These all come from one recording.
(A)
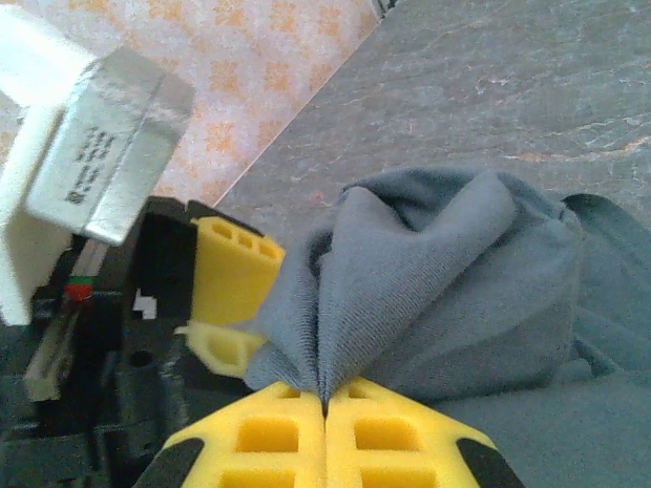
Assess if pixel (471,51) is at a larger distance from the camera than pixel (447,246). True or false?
true
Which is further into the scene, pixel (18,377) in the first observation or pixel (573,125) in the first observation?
pixel (573,125) in the first observation
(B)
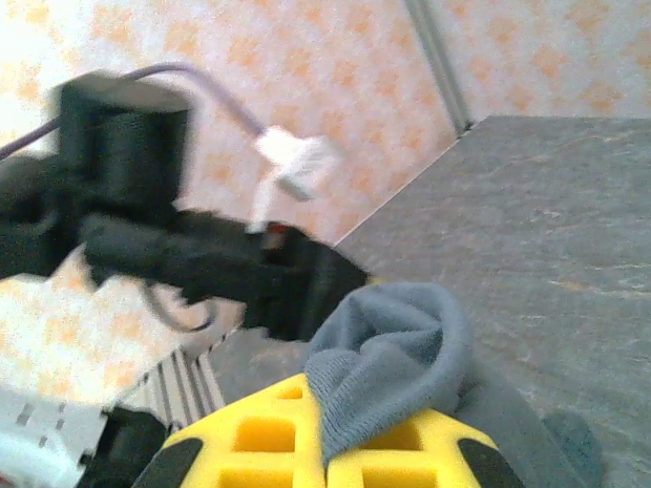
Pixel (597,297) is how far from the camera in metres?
about 0.406m
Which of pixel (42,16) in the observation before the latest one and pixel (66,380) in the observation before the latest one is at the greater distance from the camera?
pixel (42,16) in the observation before the latest one
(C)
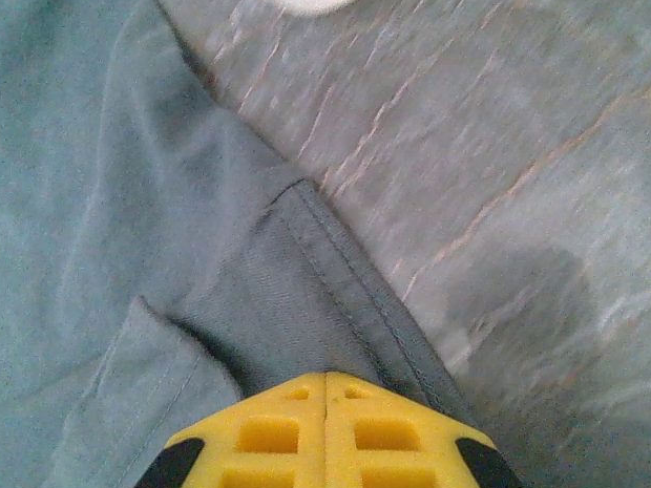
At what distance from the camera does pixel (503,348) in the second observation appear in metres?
about 0.418m
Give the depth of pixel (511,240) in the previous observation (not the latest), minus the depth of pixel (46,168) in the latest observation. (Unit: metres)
0.366m
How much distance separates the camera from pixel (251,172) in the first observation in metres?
about 0.616m
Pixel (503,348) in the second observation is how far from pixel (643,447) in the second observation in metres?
about 0.135m
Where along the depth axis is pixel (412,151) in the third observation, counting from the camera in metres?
about 0.097m
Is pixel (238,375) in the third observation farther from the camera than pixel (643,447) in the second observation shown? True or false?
false
